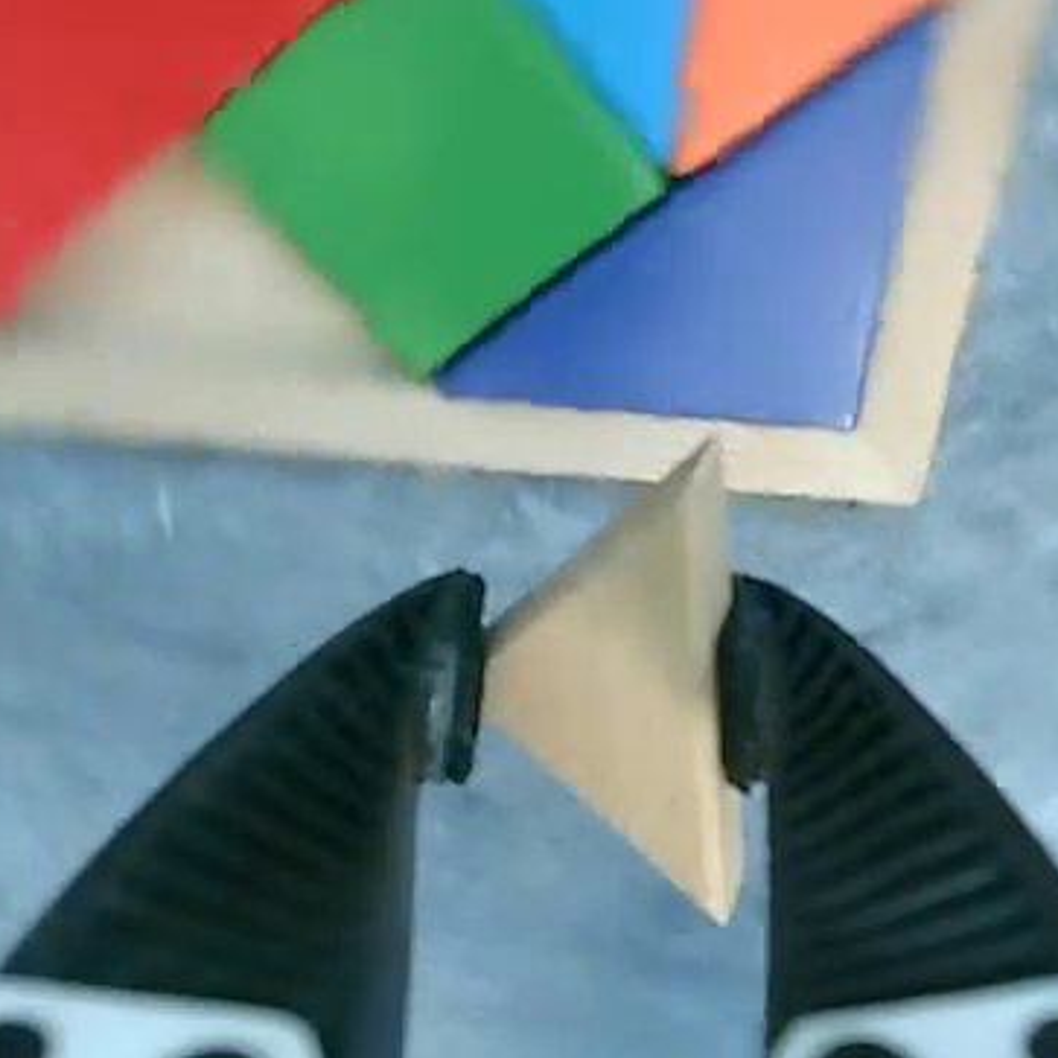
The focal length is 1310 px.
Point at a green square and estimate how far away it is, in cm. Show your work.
Pixel: (421, 141)
Edges: (312, 23), (537, 283)
Span in pixels = √((537 - 312)² + (283 - 23)²) = 344 px
Real span ≈ 3.5 cm
Depth = focal length × real span / span in pixels = 1310 × 3.5 / 344 = 13.3 cm
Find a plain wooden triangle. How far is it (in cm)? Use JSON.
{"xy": [601, 660], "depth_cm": 11.9}
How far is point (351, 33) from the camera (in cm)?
13.0
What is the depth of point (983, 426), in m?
0.159
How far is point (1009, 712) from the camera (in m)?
0.179
